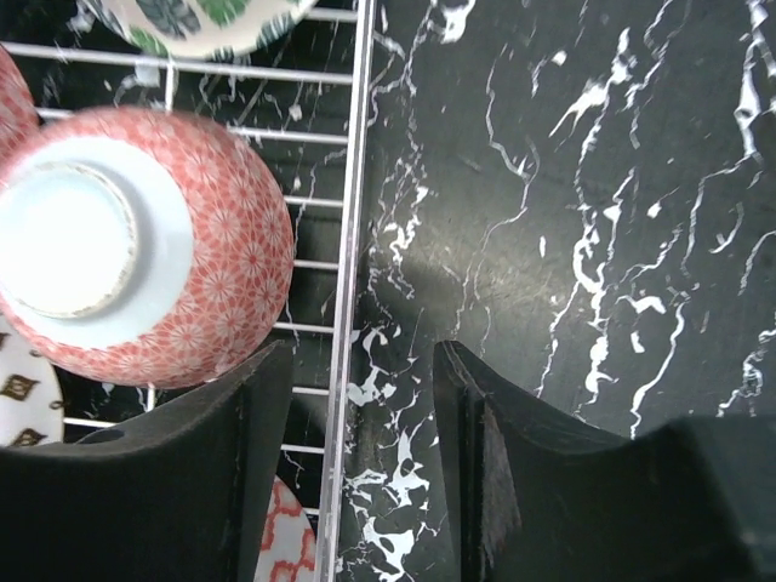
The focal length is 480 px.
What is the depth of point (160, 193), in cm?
15.2
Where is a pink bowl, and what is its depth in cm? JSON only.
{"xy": [147, 237], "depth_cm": 14.6}
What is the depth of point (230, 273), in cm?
16.4
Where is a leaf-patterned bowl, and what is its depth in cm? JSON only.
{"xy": [189, 29], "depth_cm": 18.5}
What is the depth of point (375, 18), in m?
0.240
